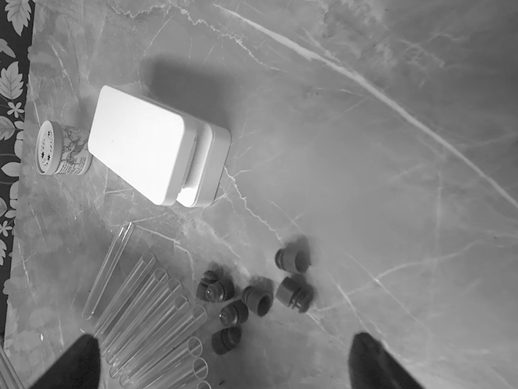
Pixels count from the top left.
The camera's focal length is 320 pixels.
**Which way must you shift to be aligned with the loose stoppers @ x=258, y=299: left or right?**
From what I can see, right.

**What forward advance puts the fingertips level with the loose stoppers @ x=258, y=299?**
9.5 centimeters from the fingertips.

